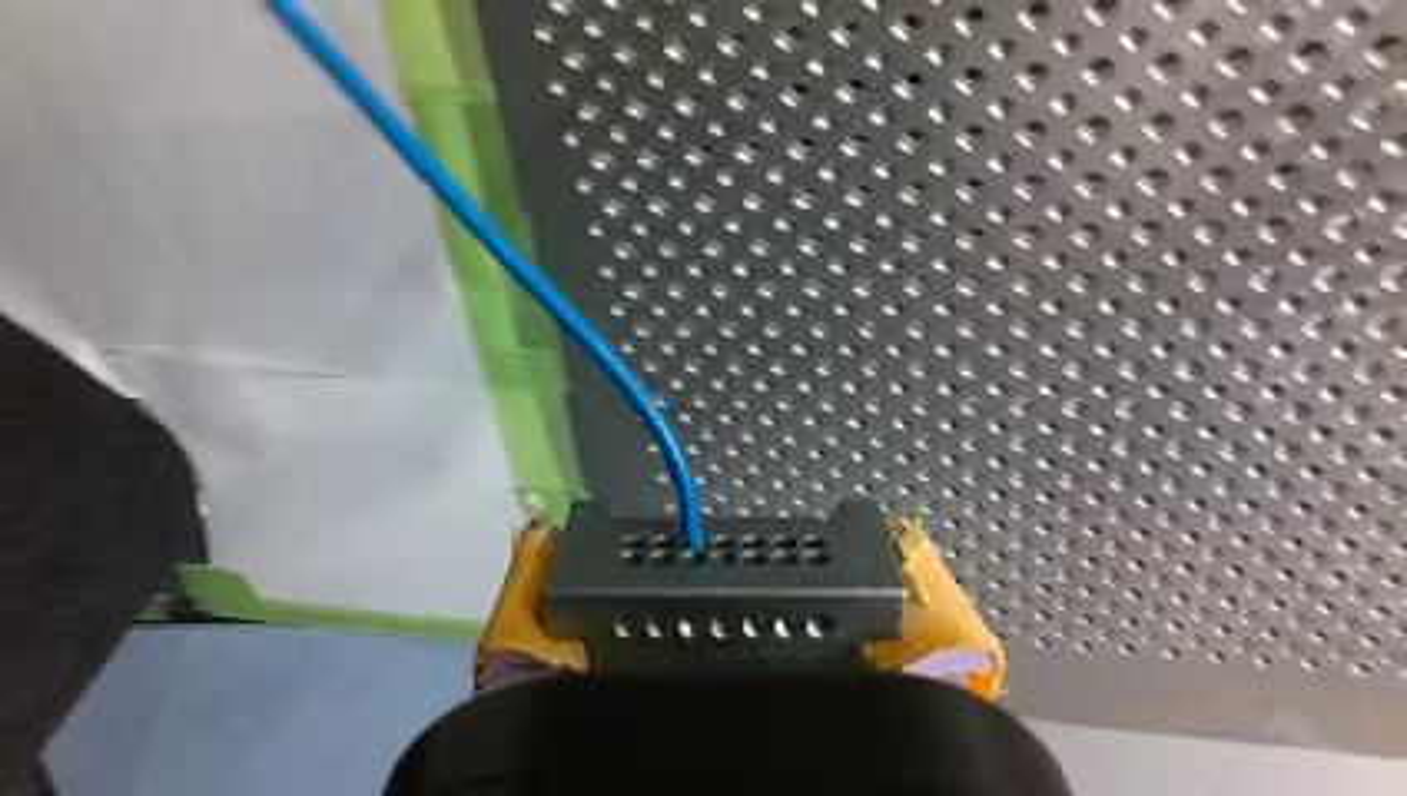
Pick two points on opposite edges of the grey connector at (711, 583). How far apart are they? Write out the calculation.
True span ≈ 4.1 cm
Edge pixels: (545, 583), (904, 583)
Apparent span = 904 - 545 = 359 px
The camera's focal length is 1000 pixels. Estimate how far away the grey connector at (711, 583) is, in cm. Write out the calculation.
Depth = focal length × true span / apparent span = 1000 × 4.1 / 359 = 11.4 cm
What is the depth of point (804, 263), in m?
0.40
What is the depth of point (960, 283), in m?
0.39
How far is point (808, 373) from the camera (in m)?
0.43
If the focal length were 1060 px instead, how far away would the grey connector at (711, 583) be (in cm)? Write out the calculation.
Depth = focal length × true span / apparent span = 1060 × 4.1 / 359 = 12.1 cm
